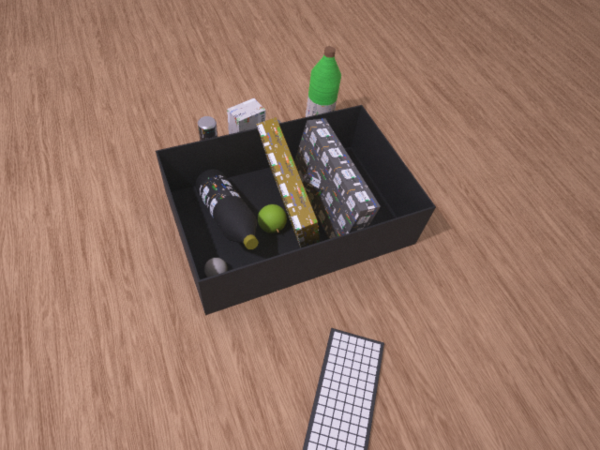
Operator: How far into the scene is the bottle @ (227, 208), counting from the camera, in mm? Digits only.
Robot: 1061
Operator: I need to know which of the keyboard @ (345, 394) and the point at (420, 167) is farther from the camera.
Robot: point at (420, 167)
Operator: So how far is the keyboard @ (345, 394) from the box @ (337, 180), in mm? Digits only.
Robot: 493
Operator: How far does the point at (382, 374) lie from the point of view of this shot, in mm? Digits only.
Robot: 1017
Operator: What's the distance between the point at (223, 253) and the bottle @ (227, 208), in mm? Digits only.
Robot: 154
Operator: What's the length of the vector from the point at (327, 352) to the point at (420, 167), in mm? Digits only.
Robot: 693
